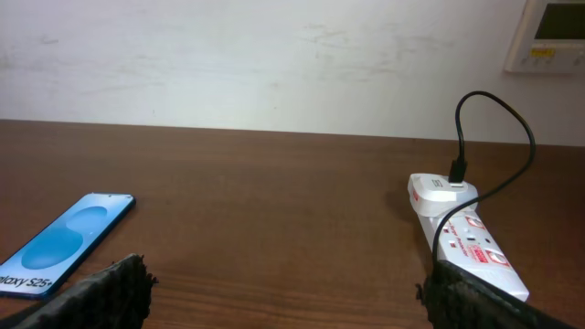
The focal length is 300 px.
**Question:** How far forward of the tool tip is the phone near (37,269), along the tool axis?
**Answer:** 152 mm

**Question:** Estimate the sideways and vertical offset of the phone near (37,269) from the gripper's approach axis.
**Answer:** 255 mm left, 149 mm down

